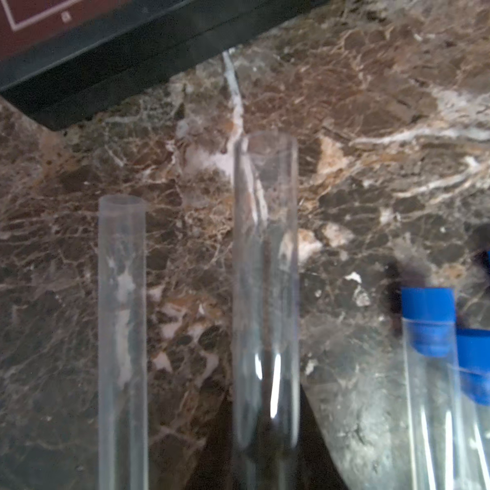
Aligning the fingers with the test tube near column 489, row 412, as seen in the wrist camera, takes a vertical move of 0.5 centimetres down.
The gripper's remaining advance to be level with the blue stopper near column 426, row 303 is 0.8 centimetres.
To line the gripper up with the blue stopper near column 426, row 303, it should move 5.4 centimetres right and 3.0 centimetres up.
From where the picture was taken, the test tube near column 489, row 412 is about 9.4 centimetres away.
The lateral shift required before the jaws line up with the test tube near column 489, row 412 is 8.0 centimetres right.
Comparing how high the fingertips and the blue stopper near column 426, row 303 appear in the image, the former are lower.
